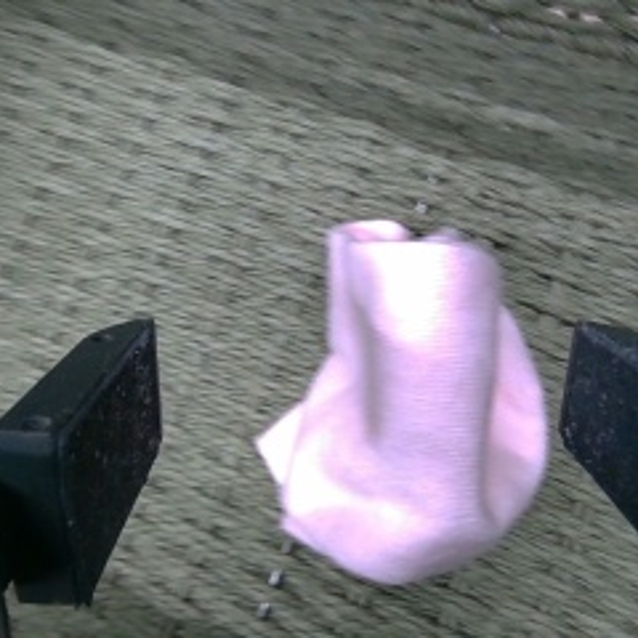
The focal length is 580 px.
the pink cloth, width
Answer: 63 millimeters
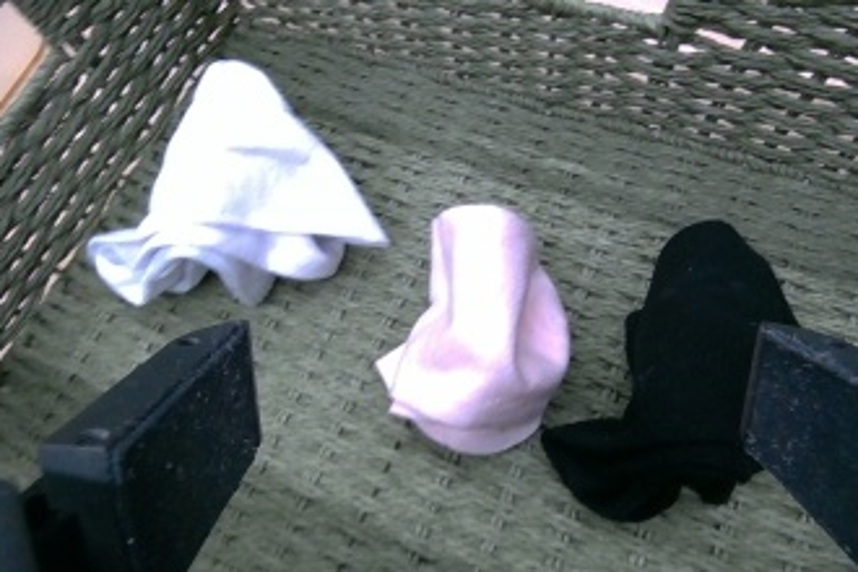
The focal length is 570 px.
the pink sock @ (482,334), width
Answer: 58 millimeters
